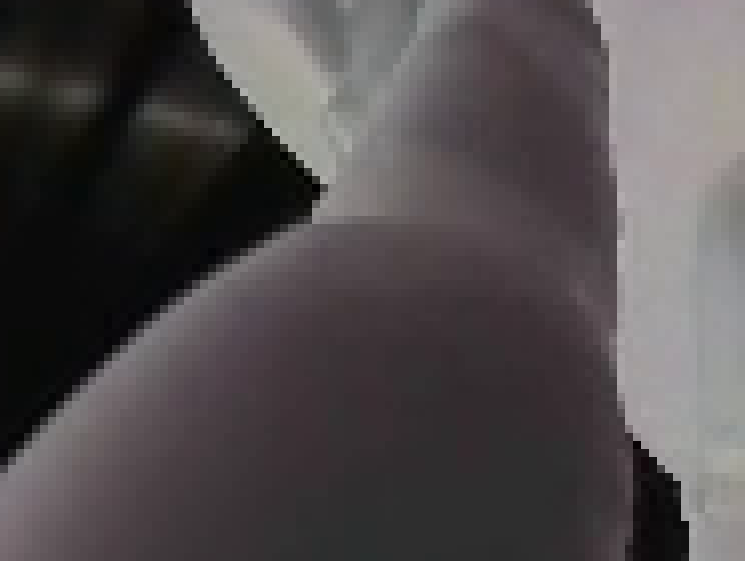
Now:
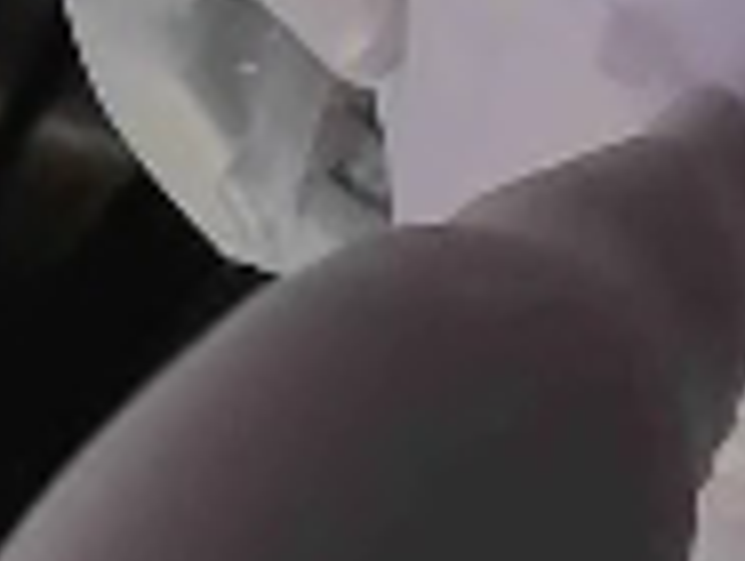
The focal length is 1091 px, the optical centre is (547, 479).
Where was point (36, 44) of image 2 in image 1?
[140, 25]
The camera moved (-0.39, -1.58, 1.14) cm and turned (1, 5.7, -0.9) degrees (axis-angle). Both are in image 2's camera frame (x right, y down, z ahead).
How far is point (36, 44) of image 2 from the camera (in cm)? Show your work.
Same point in image 1: (140, 25)
Lens distortion: too large to triangulate
Depth ~ 105.0 cm
